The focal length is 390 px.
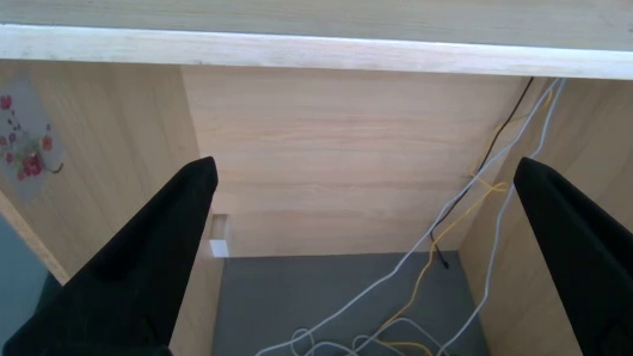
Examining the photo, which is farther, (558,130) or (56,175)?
(558,130)

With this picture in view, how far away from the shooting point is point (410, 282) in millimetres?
1173

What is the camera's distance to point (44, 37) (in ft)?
0.687

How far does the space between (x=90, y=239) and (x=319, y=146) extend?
21.72 inches

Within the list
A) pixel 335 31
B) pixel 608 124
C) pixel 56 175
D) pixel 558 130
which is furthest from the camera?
pixel 558 130

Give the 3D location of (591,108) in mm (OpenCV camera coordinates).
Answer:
(509, -129, 703)

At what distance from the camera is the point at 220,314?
43.36 inches

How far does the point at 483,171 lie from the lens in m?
0.988

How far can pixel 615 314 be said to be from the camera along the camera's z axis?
8.0cm

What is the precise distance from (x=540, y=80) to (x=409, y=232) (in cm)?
55.6

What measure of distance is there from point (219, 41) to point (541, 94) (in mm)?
804

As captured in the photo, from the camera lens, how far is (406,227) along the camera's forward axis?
1157mm

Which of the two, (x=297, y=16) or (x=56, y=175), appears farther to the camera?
(x=56, y=175)

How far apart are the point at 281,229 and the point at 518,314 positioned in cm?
64.7

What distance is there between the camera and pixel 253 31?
217 mm

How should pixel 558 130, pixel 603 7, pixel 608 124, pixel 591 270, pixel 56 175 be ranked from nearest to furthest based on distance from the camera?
1. pixel 591 270
2. pixel 603 7
3. pixel 56 175
4. pixel 608 124
5. pixel 558 130

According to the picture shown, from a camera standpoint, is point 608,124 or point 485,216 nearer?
point 608,124

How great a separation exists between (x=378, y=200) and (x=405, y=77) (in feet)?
1.209

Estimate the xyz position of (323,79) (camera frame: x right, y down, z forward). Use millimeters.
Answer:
(16, -192, 792)

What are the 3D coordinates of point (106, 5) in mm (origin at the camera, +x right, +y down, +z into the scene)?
(-115, -95, 228)

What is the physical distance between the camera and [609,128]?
0.667 m

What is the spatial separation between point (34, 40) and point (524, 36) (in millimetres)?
270

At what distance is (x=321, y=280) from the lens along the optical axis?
1.174 m
